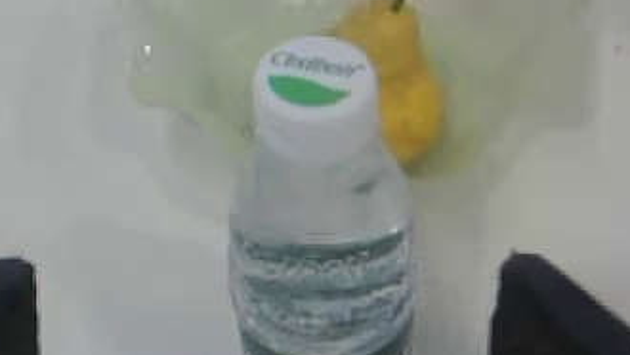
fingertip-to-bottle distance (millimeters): 140
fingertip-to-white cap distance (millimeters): 120
